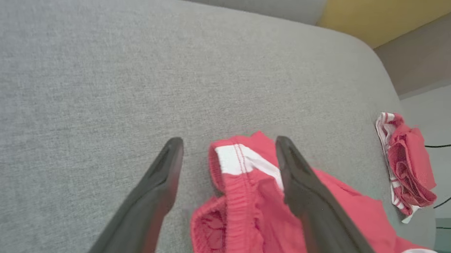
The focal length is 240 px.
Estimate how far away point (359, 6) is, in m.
0.56
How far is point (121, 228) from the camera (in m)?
0.06
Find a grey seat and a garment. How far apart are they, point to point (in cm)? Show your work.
Grey seat: pixel (77, 72), depth ~ 17.5 cm
Garment: pixel (410, 170), depth ~ 34.4 cm
Gap in the image plane ~ 40.2 cm
Depth gap = 34.4 - 17.5 = 16.9 cm
Distance = sqrt(gap in the image plane**2 + depth gap**2) = sqrt(40.2**2 + 16.9**2) = 43.6 cm
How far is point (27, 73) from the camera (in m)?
0.16
